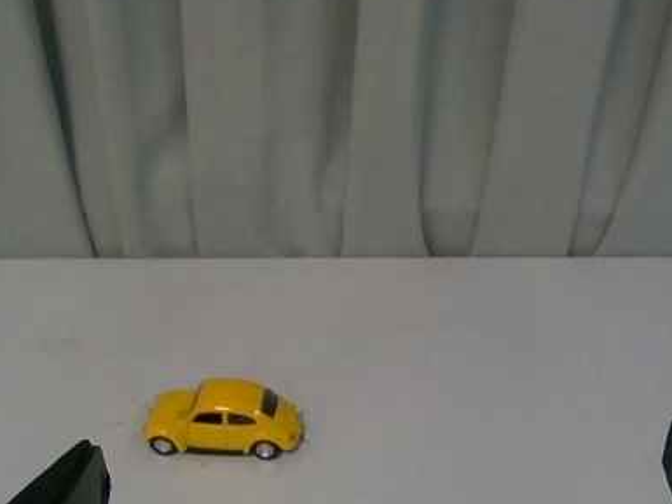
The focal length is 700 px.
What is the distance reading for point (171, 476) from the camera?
1.423 ft

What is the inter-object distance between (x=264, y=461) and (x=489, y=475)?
146mm

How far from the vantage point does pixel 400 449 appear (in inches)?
18.16

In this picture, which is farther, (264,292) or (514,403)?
(264,292)

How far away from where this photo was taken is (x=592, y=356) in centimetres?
56.5

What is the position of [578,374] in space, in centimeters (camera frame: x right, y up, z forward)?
(18.7, -9.5, 54.3)

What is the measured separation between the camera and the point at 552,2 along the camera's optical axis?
0.55 metres

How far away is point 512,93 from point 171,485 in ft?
1.31

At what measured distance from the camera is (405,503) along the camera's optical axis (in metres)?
0.42

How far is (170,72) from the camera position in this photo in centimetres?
56.7

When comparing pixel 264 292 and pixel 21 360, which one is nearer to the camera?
pixel 21 360

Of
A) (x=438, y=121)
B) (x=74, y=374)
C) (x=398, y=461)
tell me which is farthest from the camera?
(x=438, y=121)

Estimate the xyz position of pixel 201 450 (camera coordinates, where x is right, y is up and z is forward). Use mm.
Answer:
(-90, -133, 454)

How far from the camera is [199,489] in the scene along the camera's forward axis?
42.6 centimetres

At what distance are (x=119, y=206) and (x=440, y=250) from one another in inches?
11.95

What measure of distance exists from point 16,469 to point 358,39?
397 millimetres

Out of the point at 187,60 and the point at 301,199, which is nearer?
the point at 187,60

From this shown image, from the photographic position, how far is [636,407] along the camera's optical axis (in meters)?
0.51

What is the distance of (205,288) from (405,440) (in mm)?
256

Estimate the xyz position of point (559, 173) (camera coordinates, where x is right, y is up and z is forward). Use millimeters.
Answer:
(192, 67, 615)

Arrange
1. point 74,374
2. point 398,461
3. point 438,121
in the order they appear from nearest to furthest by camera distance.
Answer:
point 398,461 < point 74,374 < point 438,121

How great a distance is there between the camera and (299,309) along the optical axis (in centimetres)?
61.3

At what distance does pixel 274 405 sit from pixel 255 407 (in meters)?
0.02
